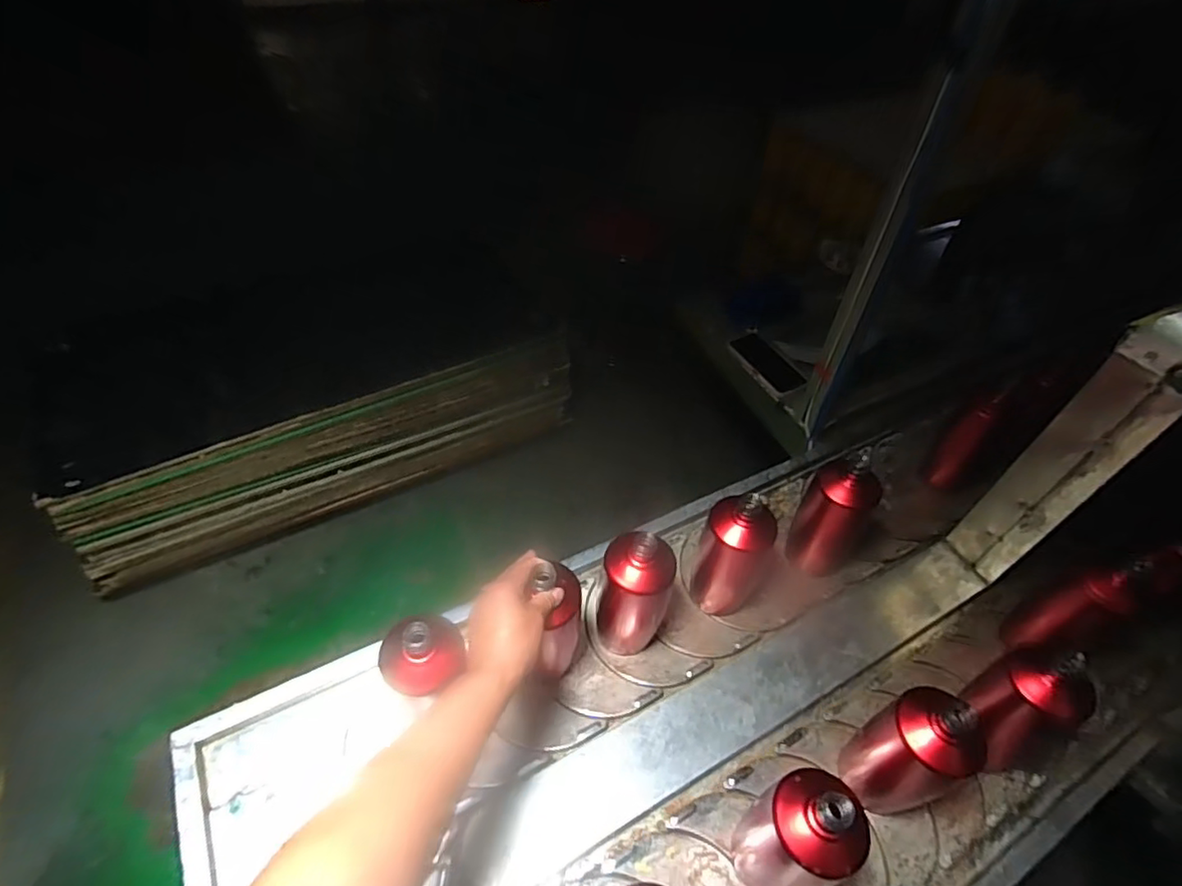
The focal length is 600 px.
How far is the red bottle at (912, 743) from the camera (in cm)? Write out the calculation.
Edge pixels: (857, 797), (971, 708)
Real size ≈ 14.7 cm
Size in the image = sqrt((971 - 857)^2 + (797 - 708)^2) = 145 px
Distance = focal length * real size / size in the image = 600 * 14.7 / 145 = 60.8 cm
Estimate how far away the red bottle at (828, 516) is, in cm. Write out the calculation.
Edge pixels: (864, 455), (809, 574)
Real size ≈ 17.6 cm
Size in the image = sqrt((864 - 809)^2 + (574 - 455)^2) = 131 px
Distance = focal length * real size / size in the image = 600 * 17.6 / 131 = 80.6 cm
